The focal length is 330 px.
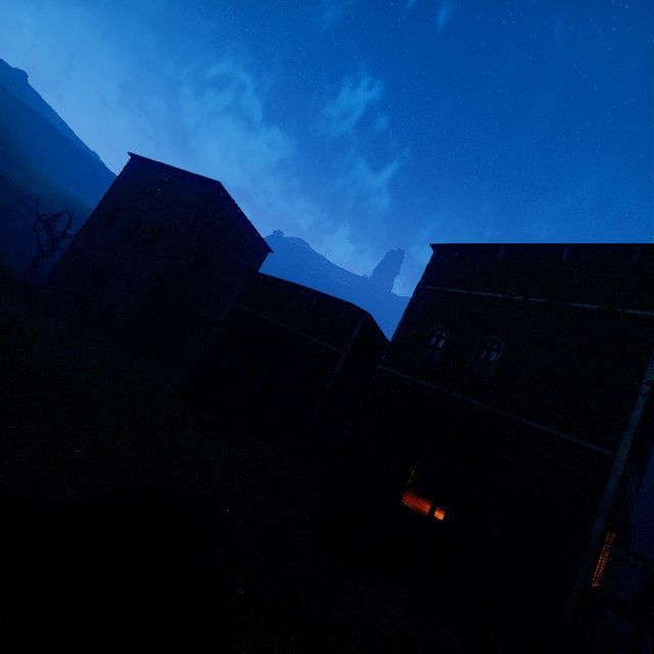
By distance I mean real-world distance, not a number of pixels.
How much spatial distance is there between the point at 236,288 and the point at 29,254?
25009mm

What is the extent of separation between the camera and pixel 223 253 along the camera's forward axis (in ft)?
75.3

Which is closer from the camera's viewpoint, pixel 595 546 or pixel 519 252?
pixel 595 546

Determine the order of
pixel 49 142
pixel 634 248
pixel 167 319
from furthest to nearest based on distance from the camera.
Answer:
pixel 49 142 > pixel 167 319 > pixel 634 248

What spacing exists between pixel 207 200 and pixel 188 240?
2.70 metres

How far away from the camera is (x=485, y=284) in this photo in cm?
1252

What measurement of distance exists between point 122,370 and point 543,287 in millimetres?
15880

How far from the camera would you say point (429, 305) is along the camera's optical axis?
45.2ft

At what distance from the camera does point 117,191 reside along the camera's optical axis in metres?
22.1

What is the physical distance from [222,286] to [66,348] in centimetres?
1282

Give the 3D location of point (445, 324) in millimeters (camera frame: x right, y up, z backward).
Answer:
(4653, 101, -12891)

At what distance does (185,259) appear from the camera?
20234 millimetres

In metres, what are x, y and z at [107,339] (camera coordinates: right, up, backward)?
(-11.56, -0.67, -17.25)

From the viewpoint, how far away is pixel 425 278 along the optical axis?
14586mm

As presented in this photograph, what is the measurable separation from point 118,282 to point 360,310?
14.9m

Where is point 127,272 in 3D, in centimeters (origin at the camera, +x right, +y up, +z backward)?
(-1208, 330, -1977)

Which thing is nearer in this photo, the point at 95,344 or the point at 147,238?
the point at 95,344

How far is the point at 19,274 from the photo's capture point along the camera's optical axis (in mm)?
24969

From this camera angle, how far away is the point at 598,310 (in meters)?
9.75

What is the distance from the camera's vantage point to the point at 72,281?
20.6 m

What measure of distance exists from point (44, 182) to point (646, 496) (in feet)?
305

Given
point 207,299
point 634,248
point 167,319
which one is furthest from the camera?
point 207,299

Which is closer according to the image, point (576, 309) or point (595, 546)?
point (595, 546)
